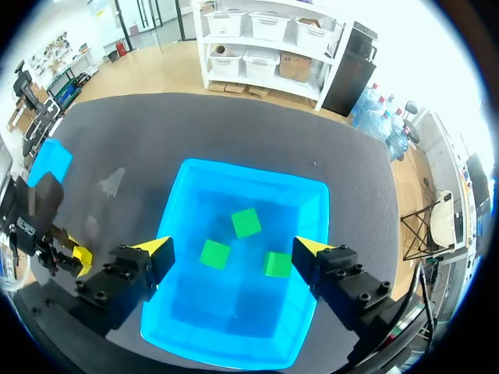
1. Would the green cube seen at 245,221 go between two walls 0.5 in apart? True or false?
False
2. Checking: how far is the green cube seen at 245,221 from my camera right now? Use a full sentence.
The green cube seen at 245,221 is at a depth of 18.7 cm.
